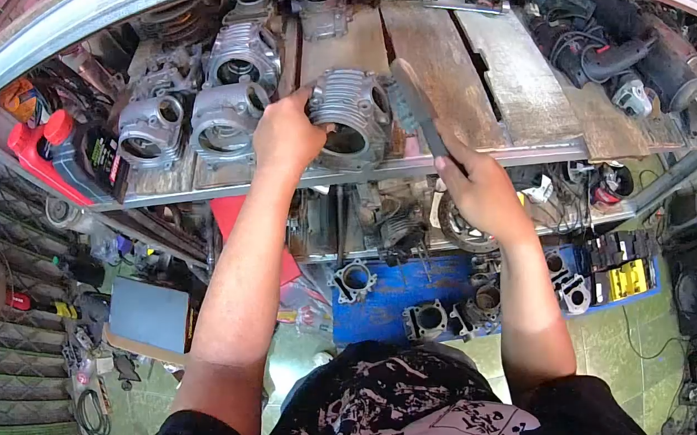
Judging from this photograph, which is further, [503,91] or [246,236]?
[503,91]

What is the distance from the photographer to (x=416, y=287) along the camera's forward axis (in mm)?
1012

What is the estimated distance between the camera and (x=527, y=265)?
1.099 feet

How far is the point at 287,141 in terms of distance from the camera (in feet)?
1.27

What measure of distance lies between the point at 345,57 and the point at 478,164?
0.39 metres

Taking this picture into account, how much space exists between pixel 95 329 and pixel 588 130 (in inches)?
88.42

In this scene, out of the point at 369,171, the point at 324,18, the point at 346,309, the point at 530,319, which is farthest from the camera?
the point at 346,309

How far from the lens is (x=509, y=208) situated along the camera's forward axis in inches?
13.24

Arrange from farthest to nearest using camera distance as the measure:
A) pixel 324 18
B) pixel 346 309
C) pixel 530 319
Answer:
1. pixel 346 309
2. pixel 324 18
3. pixel 530 319

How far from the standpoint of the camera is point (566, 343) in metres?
0.34

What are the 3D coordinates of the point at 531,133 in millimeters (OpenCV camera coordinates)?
(313, -141, 515)

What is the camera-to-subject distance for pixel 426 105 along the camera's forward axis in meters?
0.43

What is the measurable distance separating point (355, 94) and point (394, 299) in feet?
2.33

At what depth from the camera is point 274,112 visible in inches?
15.74

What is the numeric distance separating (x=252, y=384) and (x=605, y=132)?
69.6cm

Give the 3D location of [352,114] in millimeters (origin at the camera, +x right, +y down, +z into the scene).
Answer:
(5, -134, 433)

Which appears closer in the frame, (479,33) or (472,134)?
(472,134)

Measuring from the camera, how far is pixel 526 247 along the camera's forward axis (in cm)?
33.3

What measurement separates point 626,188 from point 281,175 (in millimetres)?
1188

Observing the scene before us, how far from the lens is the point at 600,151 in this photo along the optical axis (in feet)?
1.60

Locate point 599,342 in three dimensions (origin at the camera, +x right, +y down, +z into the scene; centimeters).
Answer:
(122.5, 64.3, 127.5)

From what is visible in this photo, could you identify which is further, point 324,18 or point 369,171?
point 324,18

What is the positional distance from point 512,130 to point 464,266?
22.83 inches
